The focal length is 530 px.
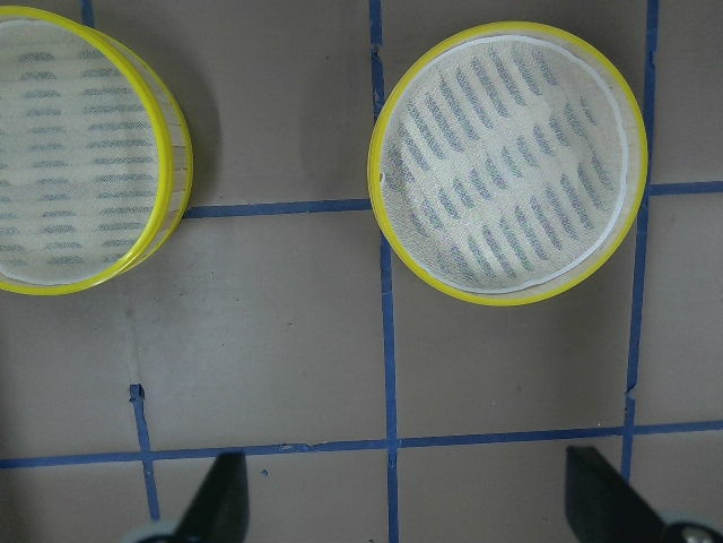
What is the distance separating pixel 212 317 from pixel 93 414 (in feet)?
0.518

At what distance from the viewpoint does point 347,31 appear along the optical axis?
1.463 ft

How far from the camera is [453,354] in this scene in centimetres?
50.6

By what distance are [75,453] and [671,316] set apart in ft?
1.965

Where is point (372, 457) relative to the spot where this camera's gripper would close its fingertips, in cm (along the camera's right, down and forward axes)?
(-0.3, 12.9, 36.7)

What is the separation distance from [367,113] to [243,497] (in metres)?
0.377

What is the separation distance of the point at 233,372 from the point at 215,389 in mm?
25

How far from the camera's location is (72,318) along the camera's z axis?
1.621 ft

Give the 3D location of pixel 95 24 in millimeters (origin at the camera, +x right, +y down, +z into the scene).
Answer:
(-226, -208, 441)

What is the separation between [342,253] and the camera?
0.485 meters

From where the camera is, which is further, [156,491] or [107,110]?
[156,491]

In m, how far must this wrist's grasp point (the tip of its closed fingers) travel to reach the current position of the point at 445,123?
0.338

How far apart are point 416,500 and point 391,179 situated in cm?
32.7

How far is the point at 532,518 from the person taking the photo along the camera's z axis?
0.544m

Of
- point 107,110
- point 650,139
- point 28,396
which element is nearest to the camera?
point 107,110

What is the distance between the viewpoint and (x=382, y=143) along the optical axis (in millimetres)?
420

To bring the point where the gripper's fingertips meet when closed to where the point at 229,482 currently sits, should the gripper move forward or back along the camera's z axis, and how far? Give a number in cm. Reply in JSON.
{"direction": "back", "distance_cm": 3.1}

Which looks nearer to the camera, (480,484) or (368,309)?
(368,309)

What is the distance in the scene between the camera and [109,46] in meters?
0.388

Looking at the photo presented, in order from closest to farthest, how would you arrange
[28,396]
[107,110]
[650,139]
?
[107,110], [650,139], [28,396]

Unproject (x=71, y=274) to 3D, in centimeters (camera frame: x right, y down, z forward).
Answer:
(-25.2, 0.2, 45.3)

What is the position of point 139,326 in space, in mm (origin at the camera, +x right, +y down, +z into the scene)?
(-212, 52, 497)

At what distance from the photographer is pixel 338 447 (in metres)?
0.525

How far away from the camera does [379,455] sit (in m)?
0.527

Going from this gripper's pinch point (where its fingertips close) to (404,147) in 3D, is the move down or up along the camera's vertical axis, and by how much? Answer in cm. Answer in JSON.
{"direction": "up", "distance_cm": 16.2}

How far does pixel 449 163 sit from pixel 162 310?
295 millimetres
